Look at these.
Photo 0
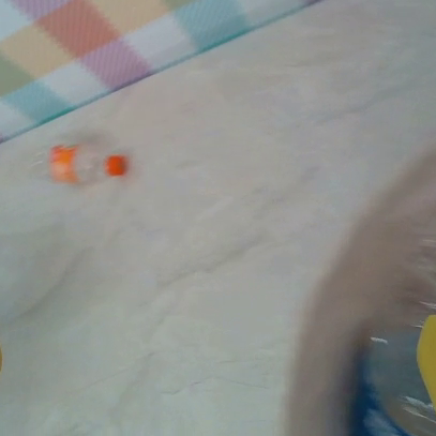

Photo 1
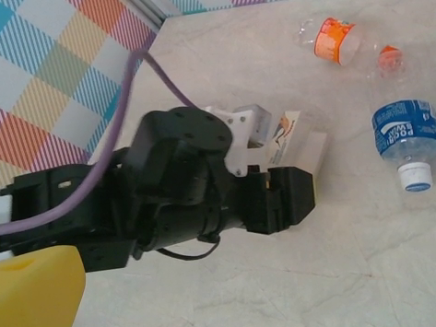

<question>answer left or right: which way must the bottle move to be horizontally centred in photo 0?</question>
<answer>right</answer>
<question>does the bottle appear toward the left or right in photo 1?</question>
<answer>right</answer>
